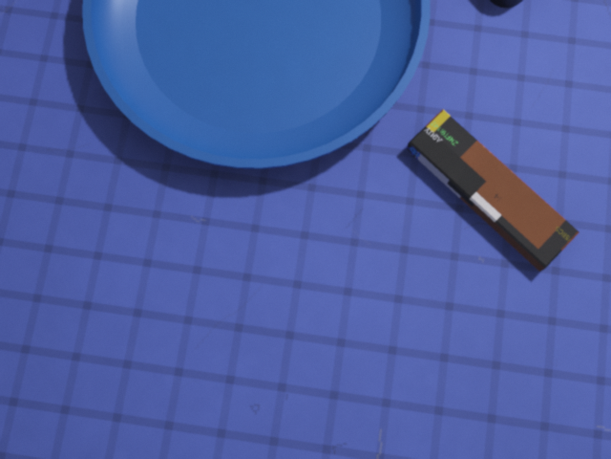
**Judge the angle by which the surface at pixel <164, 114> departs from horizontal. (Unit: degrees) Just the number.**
25

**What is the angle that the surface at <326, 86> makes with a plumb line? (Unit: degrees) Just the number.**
90

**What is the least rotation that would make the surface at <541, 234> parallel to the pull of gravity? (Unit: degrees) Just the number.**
90

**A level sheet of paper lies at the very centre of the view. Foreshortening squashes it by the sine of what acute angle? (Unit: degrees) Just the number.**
76

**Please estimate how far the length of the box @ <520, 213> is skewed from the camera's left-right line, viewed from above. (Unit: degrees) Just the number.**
45

